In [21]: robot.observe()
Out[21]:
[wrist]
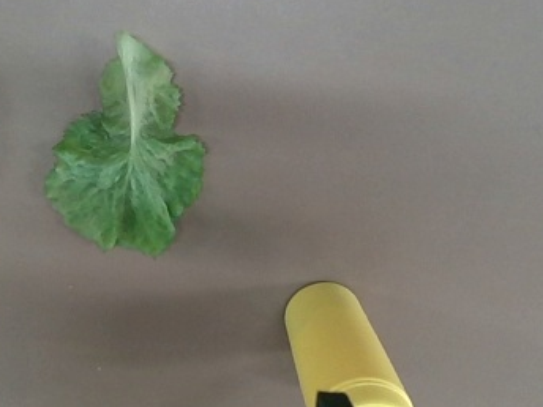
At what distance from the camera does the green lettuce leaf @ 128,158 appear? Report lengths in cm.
Looks like 45.5 cm.
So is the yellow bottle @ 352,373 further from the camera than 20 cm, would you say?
Yes
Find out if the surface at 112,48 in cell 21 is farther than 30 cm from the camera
Yes
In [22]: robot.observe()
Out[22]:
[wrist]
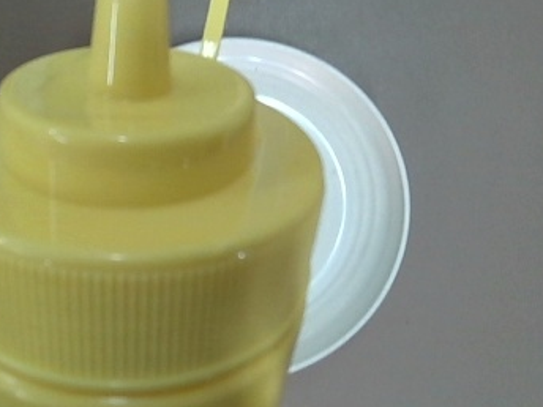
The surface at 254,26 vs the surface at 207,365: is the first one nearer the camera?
No
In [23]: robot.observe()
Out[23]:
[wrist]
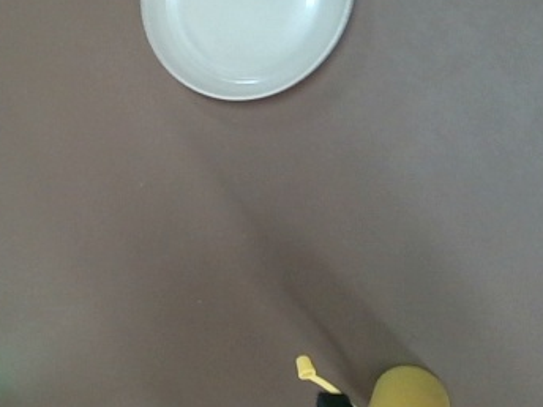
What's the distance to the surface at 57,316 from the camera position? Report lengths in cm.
Close to 65.2 cm.
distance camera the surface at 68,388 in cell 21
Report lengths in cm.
Approximately 53.0 cm.
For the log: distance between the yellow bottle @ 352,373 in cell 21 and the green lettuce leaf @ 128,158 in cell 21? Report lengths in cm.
22.0 cm
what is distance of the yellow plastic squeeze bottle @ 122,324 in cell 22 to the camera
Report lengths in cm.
7.0 cm from the camera.
